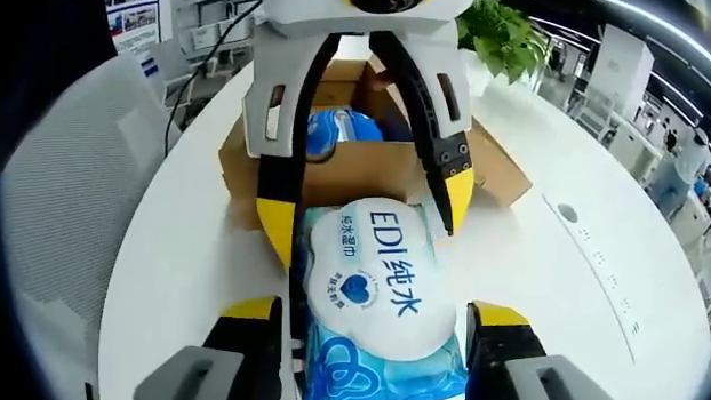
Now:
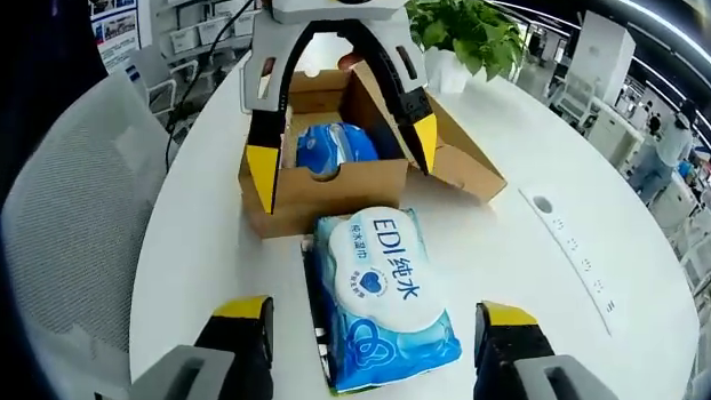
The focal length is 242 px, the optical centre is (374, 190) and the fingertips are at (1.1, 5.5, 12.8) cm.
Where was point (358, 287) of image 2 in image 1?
[337, 294]
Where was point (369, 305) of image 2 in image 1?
[350, 319]
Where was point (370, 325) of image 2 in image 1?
[349, 345]
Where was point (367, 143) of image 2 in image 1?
[375, 131]
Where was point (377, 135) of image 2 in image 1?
[387, 122]
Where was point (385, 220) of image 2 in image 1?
[386, 212]
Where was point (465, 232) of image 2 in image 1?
[483, 234]
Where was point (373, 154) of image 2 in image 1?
[378, 139]
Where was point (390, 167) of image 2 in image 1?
[396, 150]
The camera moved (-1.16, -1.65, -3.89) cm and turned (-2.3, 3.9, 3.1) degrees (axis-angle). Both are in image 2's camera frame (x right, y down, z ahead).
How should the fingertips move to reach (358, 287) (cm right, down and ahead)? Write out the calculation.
In image 1: (337, 294)
Lens distortion: small
With the camera's turn undone = (337, 294) rotated by (2.3, -3.9, -3.1) degrees = (326, 286)
Parallax in x = 326 - 358 = -32 px
Pixels from centre = 326 - 374 = -48 px
Depth = (focal length · move right - pixels from centre · move ahead) / parallax = (242 · (-1.16) - (-48) · (-3.89)) / (-32) = (-280.72 - 186.72) / (-32) = -467.44 / (-32) = 14.6 cm
Right of the camera ≈ -1.0 cm
Down from the camera ≈ 6.3 cm
Offset = (right, down, depth) - fingertips = (-1.0, 6.3, 14.6) - (1.1, 5.5, 12.8) = (-2.1, 0.8, 1.8) cm
If I closed now, would that point be between the fingertips? no
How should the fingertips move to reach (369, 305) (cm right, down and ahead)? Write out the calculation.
In image 1: (350, 319)
Lens distortion: noticeable, but triangulation still works here
With the camera's turn undone = (350, 319) rotated by (2.3, -3.9, -3.1) degrees = (341, 309)
Parallax in x = 341 - 369 = -28 px
Pixels from centre = 341 - 374 = -33 px
Depth = (focal length · move right - pixels from centre · move ahead) / parallax = (242 · (-1.16) - (-33) · (-3.89)) / (-28) = (-280.72 - 128.37) / (-28) = -409.09 / (-28) = 14.6 cm
Right of the camera ≈ -0.3 cm
Down from the camera ≈ 7.6 cm
Offset = (right, down, depth) - fingertips = (-0.3, 7.6, 14.6) - (1.1, 5.5, 12.8) = (-1.4, 2.1, 1.8) cm
If I closed now, would that point be between the fingertips? no
